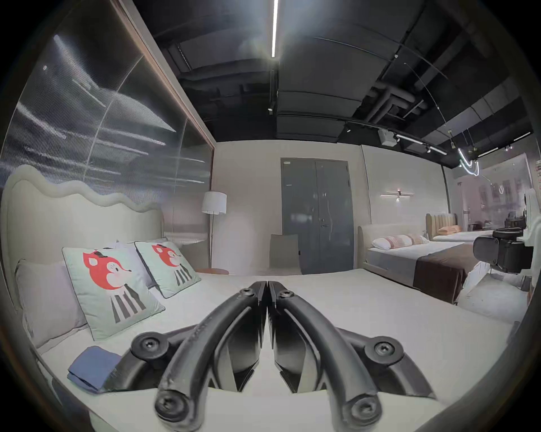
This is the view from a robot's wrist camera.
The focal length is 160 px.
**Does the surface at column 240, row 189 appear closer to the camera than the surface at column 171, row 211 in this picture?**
no

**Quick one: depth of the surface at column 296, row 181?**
It's roughly 3.02 m from the lens.

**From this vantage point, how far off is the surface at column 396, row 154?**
Somewhere near 3.07 m.

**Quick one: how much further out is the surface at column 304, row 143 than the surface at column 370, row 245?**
Roughly 0.47 m.

